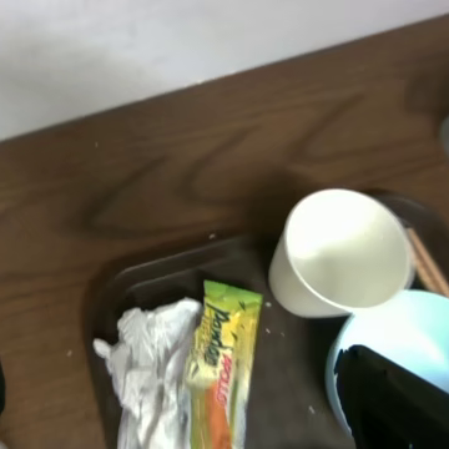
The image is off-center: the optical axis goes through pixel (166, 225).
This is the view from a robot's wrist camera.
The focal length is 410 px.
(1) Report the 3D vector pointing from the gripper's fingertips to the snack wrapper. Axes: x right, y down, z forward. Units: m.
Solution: (0.036, 0.063, 0.181)
